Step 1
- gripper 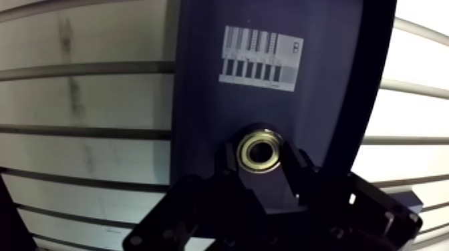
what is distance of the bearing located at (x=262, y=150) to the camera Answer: 6.9 inches.
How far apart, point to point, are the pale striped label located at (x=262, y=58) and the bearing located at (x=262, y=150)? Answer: 2.5 inches.
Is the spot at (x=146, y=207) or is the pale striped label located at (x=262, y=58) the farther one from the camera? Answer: The spot at (x=146, y=207).
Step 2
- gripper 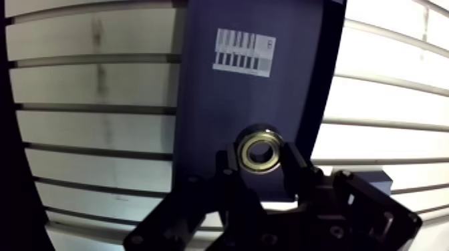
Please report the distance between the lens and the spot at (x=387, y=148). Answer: 10.2 inches.
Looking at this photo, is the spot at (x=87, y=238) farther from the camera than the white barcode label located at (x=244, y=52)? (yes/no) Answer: Yes.
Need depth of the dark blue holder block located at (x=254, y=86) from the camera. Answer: 8.8 inches.
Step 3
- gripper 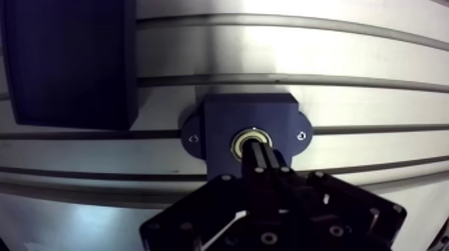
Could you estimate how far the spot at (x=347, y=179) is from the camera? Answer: 10.2 inches.
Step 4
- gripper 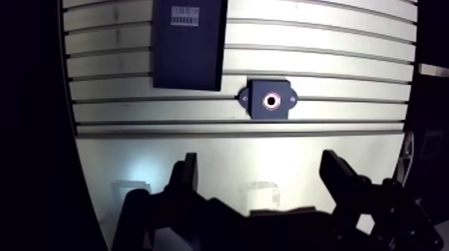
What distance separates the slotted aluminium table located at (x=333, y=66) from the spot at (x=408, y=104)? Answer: 10.1 inches.
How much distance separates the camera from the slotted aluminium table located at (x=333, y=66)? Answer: 18.8 inches.
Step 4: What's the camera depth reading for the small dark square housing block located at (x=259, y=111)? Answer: 19.1 inches.
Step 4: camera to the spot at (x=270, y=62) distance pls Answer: 18.7 inches.
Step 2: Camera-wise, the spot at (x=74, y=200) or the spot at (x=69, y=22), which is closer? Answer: The spot at (x=69, y=22).
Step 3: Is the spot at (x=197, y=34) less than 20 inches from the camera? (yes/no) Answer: Yes.
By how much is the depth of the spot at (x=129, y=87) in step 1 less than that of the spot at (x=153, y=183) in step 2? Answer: 4.1 inches.
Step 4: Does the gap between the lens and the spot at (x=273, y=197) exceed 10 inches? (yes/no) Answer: Yes.
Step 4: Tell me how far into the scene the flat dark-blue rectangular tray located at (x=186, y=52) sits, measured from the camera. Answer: 18.1 inches.
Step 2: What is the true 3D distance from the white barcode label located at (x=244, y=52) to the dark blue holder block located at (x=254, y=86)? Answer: 1.3 inches.
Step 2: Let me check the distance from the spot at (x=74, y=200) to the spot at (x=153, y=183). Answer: 4.6 inches.
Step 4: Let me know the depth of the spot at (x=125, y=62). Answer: 18.4 inches.
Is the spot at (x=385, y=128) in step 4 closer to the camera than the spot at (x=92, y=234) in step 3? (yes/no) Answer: No.
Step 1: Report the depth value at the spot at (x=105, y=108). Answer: 6.8 inches.
